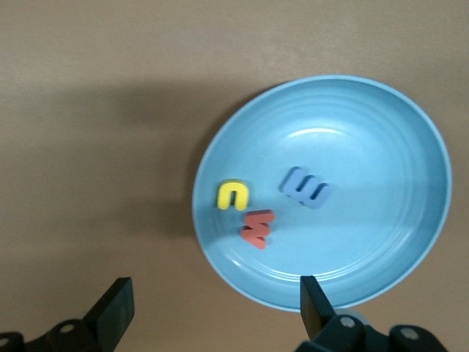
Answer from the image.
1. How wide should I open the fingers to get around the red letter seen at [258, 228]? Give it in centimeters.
Around 2.3 centimeters across.
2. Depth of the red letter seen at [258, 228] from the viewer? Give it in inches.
Maybe 9.5 inches.
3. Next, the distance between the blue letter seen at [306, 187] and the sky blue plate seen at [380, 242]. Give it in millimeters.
My estimate is 87 millimeters.
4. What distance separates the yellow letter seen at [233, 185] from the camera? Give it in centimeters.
Depth: 22.6 centimeters.
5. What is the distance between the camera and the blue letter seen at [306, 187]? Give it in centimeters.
It's about 22.7 centimeters away.
